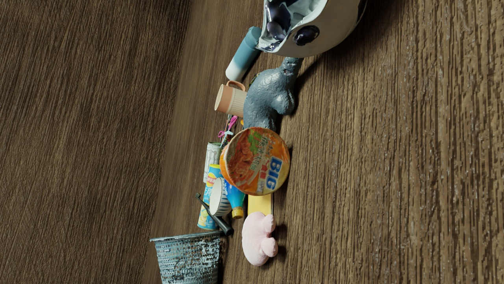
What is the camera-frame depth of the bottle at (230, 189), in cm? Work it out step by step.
Edge pixels: (222, 150), (242, 217)
Physical size parallel to the image plane ≈ 19.9 cm
Apparent size = √((242 − 222)² + (217 − 150)²) = 70 px
Focal length ≈ 360 px
Distance = focal length × physical size ÷ apparent size = 360 × 19.9 ÷ 70 = 102.3 cm
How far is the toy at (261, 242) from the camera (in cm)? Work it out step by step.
Edge pixels: (255, 211), (260, 266)
Physical size parallel to the image plane ≈ 12.2 cm
Apparent size = √((260 − 255)² + (266 − 211)²) = 55 px
Distance = focal length × physical size ÷ apparent size = 360 × 12.2 ÷ 55 = 79.9 cm
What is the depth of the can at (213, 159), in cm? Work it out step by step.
Edge pixels: (211, 142), (205, 182)
Physical size parallel to the image plane ≈ 14.7 cm
Apparent size = √((211 − 205)² + (182 − 142)²) = 40 px
Distance = focal length × physical size ÷ apparent size = 360 × 14.7 ÷ 40 = 132.3 cm
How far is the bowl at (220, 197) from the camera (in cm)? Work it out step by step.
Edge pixels: (216, 178), (226, 215)
Physical size parallel to the image plane ≈ 11.3 cm
Apparent size = √((226 − 216)² + (215 − 178)²) = 38 px
Distance = focal length × physical size ÷ apparent size = 360 × 11.3 ÷ 38 = 107.1 cm
